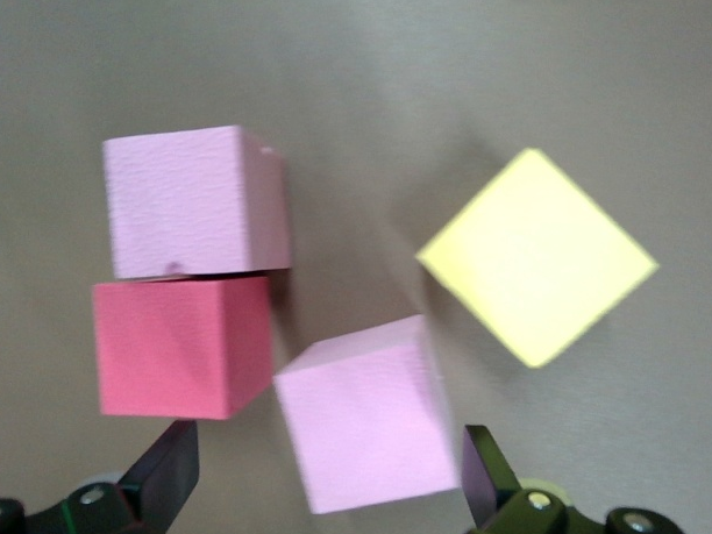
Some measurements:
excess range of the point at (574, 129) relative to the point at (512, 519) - 12.4 cm.
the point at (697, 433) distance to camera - 21.4 cm.
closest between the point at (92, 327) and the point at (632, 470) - The point at (632, 470).
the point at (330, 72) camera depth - 23.8 cm.
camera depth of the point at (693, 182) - 21.1 cm.
